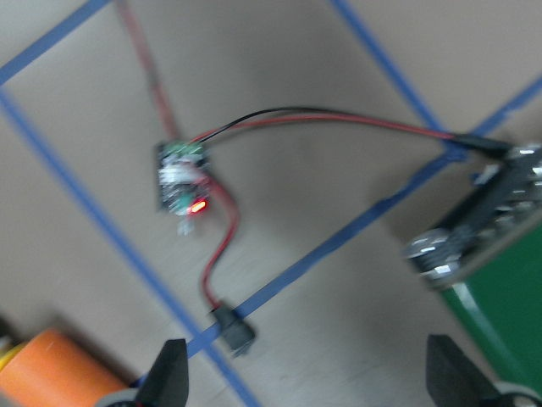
* **in-hand camera vertical offset from the tool axis to the plain orange cylinder located at x=52, y=373:** Down: 2.4 in.
* **the plain orange cylinder located at x=52, y=373 forward distance from tips along the tool axis:** 3.4 in.
* **the plain orange cylinder located at x=52, y=373 left-right offset from the fingertips:** Left: 6.2 in.
